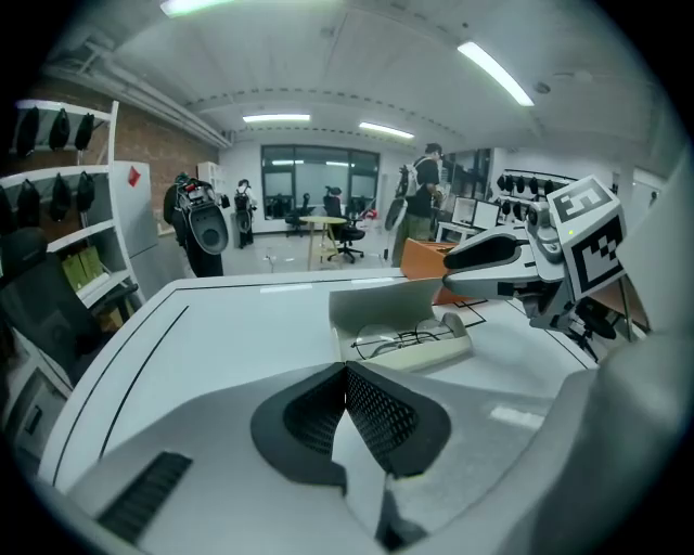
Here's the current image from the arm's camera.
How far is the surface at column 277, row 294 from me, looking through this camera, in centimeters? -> 27.0 cm from the camera.
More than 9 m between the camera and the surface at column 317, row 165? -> no
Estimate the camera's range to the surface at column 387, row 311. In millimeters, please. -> I'd say 204 mm.
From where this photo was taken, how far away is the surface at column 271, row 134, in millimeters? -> 3248 mm from the camera.
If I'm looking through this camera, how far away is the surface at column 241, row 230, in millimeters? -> I'd say 3002 mm.
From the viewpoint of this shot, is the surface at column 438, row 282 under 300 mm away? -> yes
